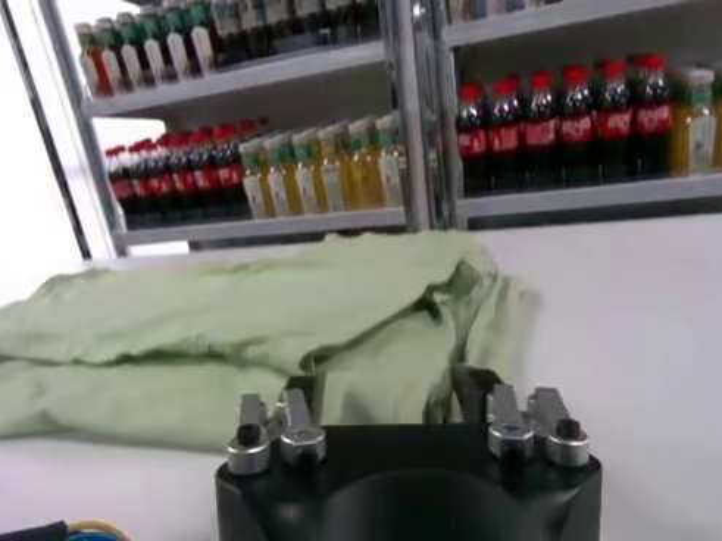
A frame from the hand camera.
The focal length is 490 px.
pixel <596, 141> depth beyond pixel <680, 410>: 76 cm
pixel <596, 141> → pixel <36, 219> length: 258 cm
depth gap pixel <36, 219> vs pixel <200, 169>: 119 cm
